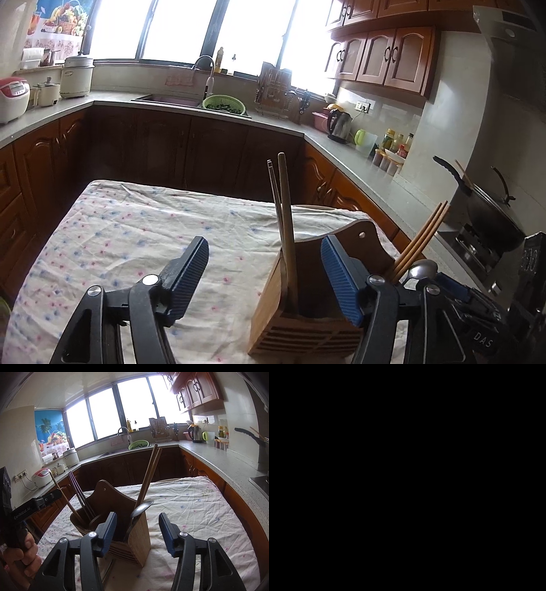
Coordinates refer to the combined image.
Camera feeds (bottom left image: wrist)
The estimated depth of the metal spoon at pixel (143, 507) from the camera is 12.9cm.
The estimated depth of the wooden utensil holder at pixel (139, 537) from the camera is 15.6cm.
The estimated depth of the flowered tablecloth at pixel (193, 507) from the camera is 30.8cm.
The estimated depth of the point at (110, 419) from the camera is 169.5cm.
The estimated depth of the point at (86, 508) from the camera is 21.5cm.
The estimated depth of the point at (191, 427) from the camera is 103.9cm.
